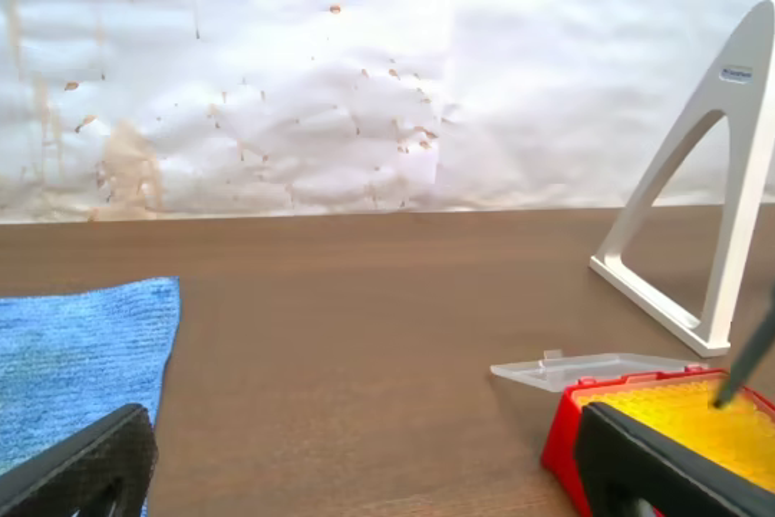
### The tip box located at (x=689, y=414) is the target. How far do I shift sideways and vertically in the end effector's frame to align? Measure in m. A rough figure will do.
0.19 m to the right, then 0.13 m down

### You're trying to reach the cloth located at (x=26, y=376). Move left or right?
Left

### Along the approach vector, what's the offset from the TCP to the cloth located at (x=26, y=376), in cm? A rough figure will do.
17 cm

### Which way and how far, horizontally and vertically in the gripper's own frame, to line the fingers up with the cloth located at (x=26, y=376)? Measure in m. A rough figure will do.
0.25 m to the left, then 0.15 m down

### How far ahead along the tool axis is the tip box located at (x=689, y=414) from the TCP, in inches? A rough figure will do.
6 in

